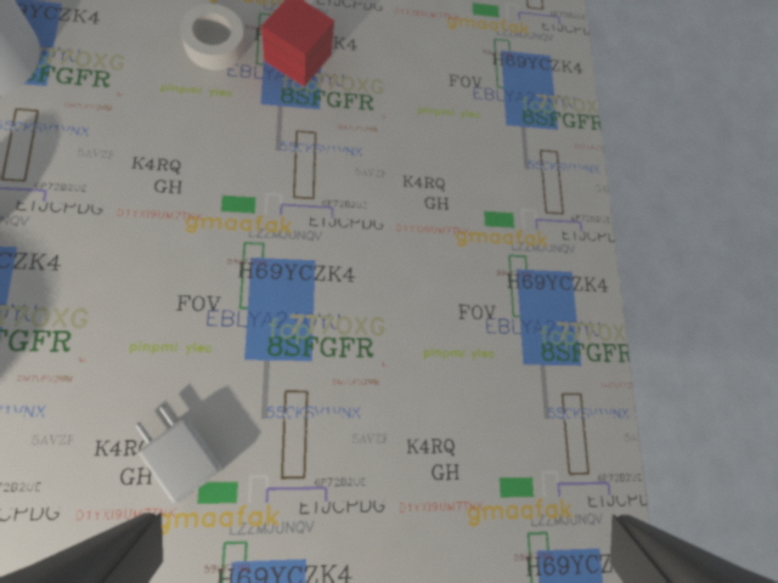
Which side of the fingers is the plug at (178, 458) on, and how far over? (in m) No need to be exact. About 0.14 m left.
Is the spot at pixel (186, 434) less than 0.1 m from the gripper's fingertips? No
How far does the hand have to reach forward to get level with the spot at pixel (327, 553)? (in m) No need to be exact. 0.25 m along the approach axis.
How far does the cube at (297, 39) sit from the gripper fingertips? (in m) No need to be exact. It's 0.42 m.
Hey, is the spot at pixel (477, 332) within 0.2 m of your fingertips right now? No
